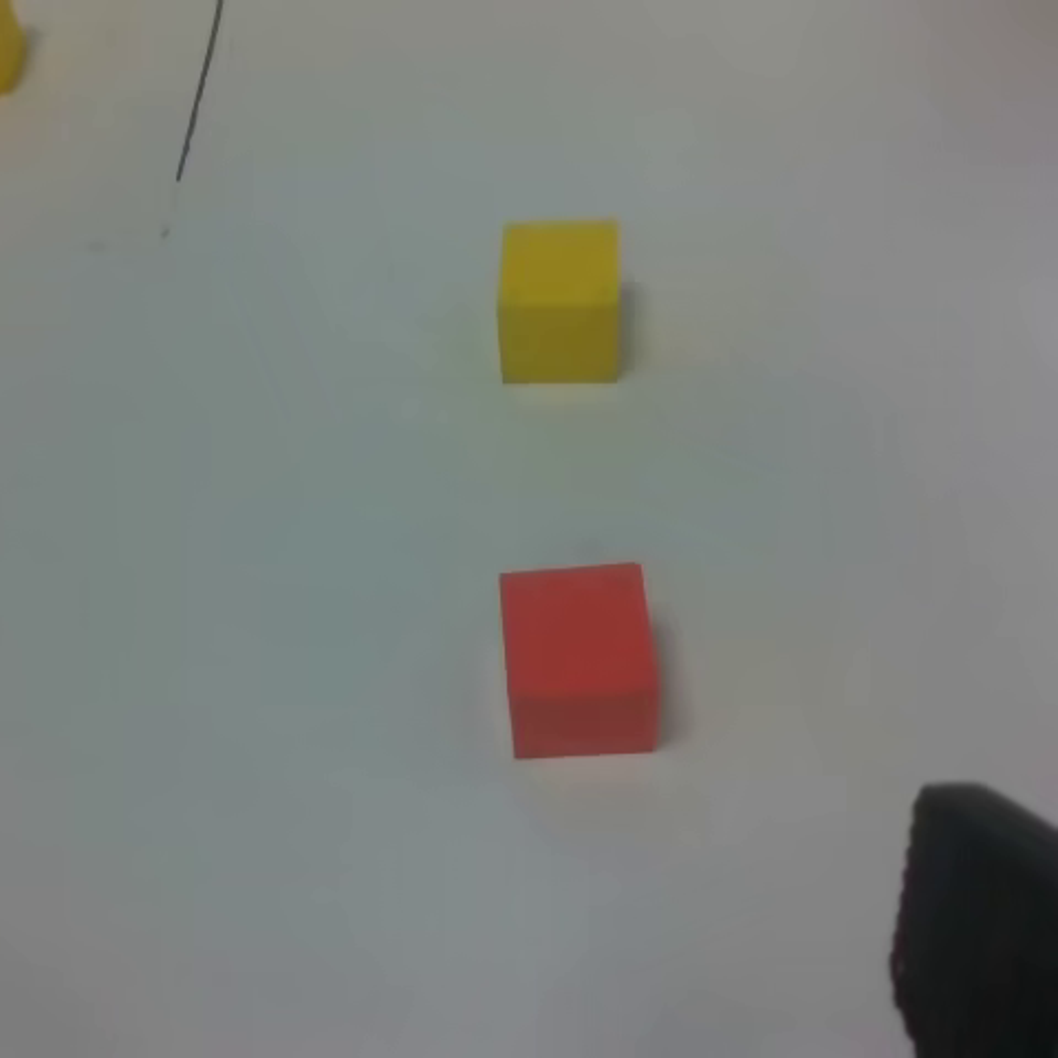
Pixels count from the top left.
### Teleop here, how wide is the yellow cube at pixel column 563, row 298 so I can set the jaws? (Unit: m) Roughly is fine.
0.04 metres

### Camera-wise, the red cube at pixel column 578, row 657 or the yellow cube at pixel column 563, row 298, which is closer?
The red cube

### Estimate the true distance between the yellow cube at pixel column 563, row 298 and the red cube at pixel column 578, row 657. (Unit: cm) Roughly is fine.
14 centimetres

